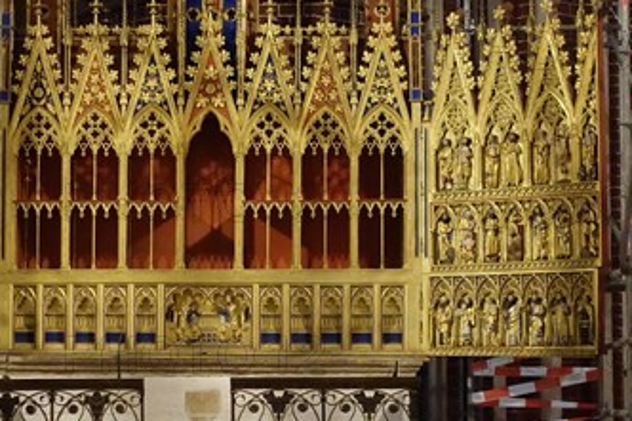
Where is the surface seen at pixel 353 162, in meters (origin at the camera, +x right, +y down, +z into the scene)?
(0.27, -0.35, 13.81)

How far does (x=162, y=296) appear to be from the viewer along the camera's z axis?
13.8 meters

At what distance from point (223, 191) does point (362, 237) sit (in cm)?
112

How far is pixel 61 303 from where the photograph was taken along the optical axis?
45.1 feet

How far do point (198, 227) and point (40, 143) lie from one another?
1.36m

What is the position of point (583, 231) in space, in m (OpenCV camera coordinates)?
(1.88, 0.15, 13.10)

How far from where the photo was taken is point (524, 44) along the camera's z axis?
1772 centimetres

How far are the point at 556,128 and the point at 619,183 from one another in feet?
12.0

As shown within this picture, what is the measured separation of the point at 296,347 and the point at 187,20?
2.63 meters

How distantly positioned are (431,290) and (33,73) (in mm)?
3382

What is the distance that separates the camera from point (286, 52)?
14.2 meters

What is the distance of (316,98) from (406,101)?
2.18 feet

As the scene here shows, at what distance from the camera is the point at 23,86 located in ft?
45.6

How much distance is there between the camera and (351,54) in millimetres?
14105

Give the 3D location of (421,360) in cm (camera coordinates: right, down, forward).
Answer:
(77, 110, 1361)

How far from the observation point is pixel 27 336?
1374cm

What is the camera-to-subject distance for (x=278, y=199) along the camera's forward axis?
46.0ft

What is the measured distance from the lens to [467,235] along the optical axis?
533 inches
